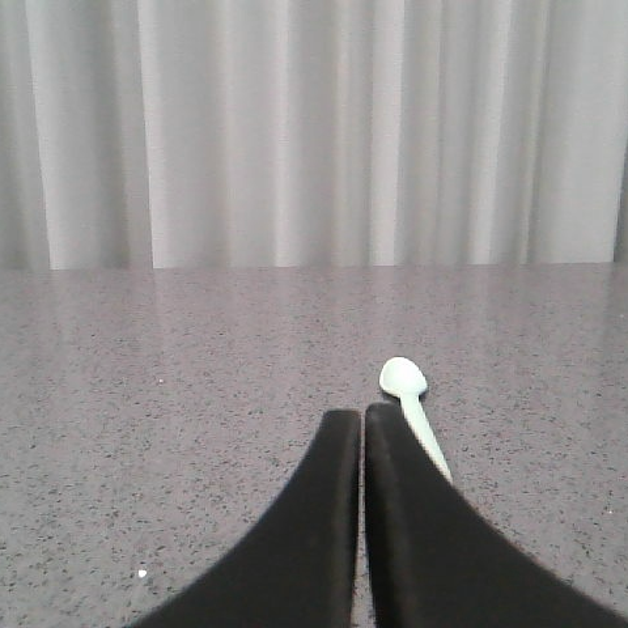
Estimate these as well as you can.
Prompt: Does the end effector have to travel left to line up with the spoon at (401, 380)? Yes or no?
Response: No

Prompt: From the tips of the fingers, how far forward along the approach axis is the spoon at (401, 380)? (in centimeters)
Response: 28.8 centimeters more.

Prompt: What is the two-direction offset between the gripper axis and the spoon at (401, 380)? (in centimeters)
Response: Move the gripper 3.3 centimeters right and 15.2 centimeters down.

